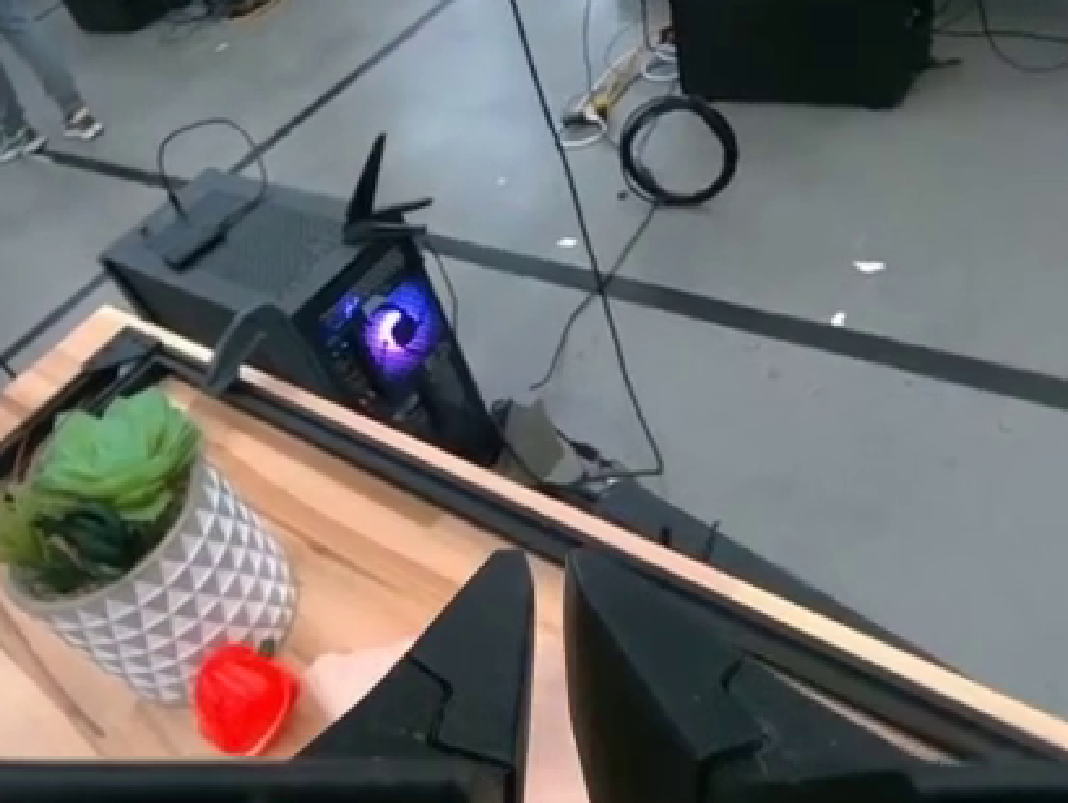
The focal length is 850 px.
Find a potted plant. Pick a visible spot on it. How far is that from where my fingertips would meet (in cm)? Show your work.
Where the fingertips would meet: pixel (556, 585), depth: about 10.9 cm
Potted plant: pixel (131, 546), depth: about 45.5 cm
Forward = object depth - fingertip depth = 45.5 - 10.9 = 34.6 cm
Right of the fingertips: about -19.4 cm
Down from the fingertips: about 3.8 cm
Distance = sqrt(forward^2 + right^2 + down^2) = sqrt(34.6^2 + (-19.4)^2 + 3.8^2) = 39.8 cm
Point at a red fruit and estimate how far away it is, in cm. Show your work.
Position in the image: (240, 689)
Edge pixels: (217, 745), (261, 656)
Apparent size = sqrt((261 - 217)^2 + (745 - 656)^2) = 99 px
Real size: about 5.4 cm
Depth = focal length * real size / apparent size = 850 * 5.4 / 99 = 46.4 cm
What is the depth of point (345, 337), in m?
1.206
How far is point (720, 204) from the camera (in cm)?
212.3
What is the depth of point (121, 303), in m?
2.757
